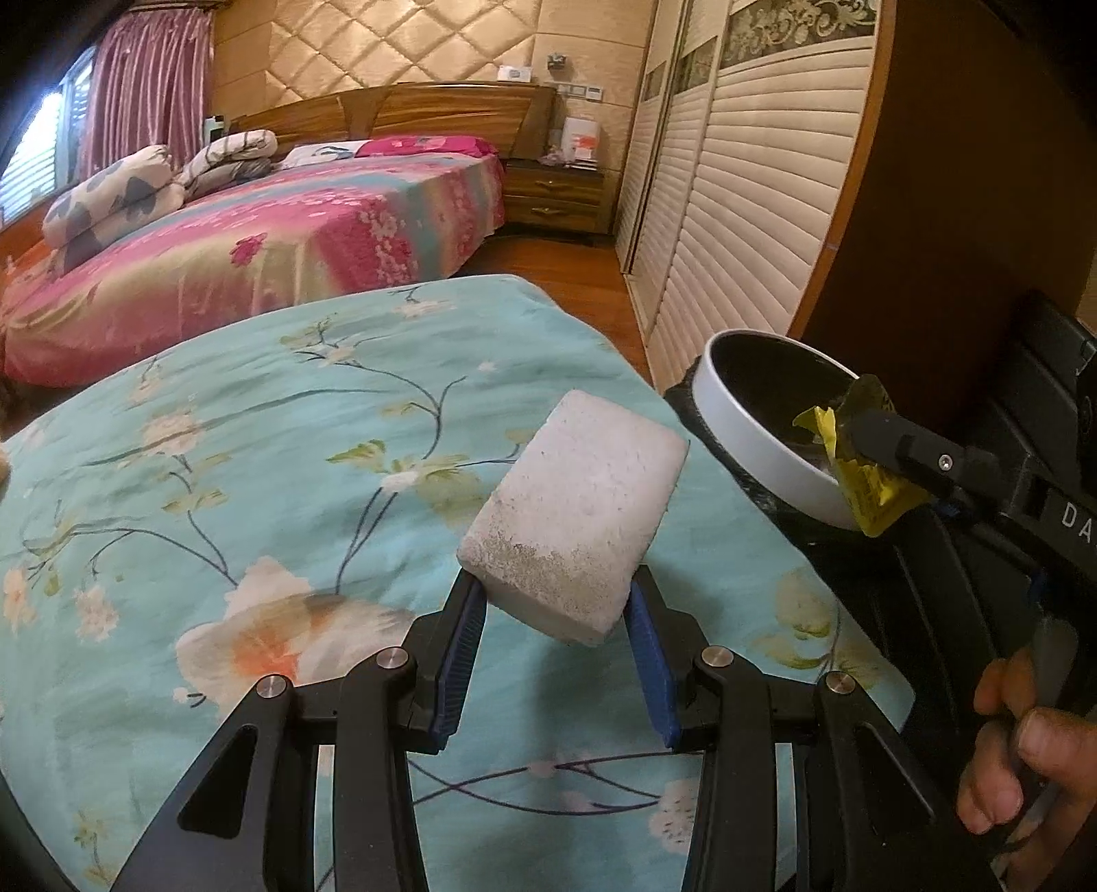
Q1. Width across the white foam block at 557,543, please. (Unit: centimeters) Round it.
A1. ~4 cm

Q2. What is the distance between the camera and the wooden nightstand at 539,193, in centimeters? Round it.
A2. ~170 cm

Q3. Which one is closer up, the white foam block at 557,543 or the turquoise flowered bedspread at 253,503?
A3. the white foam block

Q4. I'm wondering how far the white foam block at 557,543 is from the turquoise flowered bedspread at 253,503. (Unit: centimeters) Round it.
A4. ~17 cm

